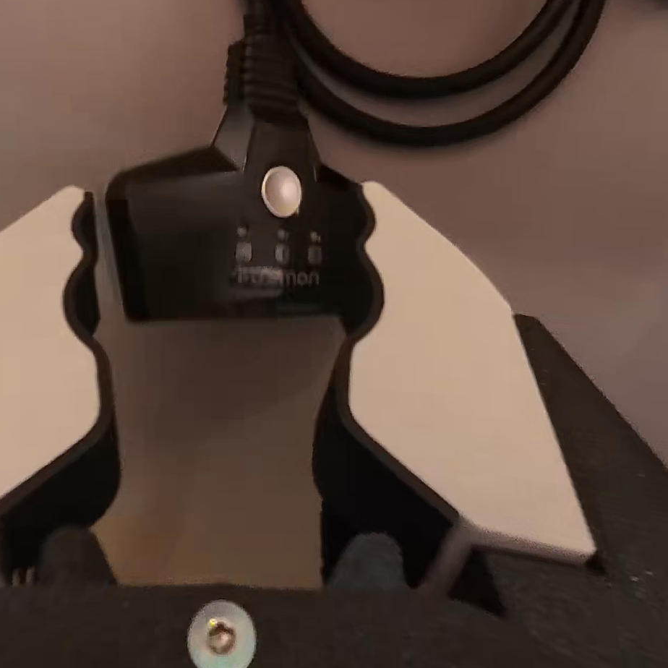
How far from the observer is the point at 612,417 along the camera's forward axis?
86 millimetres

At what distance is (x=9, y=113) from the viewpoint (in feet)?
0.552

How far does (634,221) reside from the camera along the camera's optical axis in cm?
23.9

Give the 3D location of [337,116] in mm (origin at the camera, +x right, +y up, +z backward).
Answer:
(0, 76, -191)

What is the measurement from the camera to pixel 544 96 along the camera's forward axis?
0.206 meters

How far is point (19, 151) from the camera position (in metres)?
0.173

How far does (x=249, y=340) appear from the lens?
0.218 meters

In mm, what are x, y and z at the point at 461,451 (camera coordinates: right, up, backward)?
(14, -13, -77)

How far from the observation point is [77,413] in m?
0.072

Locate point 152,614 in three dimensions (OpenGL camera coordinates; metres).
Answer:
(-0.017, -0.024, -0.054)

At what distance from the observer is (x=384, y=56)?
19.3 cm

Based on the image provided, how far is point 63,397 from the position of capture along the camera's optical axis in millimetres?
73
